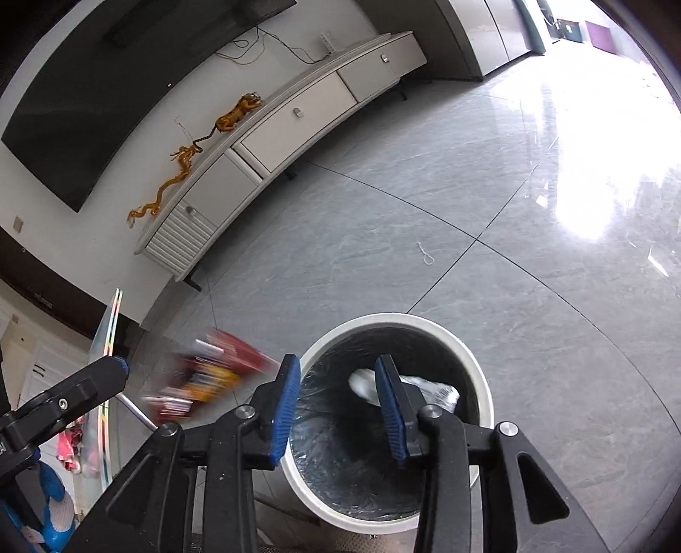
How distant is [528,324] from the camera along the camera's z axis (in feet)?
1.37

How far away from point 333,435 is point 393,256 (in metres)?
0.48

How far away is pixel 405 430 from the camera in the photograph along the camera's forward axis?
71 millimetres

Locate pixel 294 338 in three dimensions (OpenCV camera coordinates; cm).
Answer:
(-11.8, 11.9, 72.1)

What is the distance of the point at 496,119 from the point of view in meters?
0.71

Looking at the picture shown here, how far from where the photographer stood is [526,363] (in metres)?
0.39

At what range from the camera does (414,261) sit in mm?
634

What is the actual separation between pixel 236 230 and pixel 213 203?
30.6 centimetres

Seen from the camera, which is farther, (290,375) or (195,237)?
(195,237)

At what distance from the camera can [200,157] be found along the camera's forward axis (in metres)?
1.00

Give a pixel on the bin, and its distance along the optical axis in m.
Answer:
(455, 352), 0.236 m

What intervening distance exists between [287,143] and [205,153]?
0.39 m

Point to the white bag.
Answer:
[430, 389]

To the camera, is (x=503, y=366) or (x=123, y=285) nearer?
(x=503, y=366)

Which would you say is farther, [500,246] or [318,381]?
[500,246]

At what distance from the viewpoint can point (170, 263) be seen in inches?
41.24

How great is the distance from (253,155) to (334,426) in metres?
1.07

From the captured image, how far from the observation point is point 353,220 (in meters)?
0.83

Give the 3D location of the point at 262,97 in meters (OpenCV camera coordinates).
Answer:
(-0.385, -1.032, 1.029)
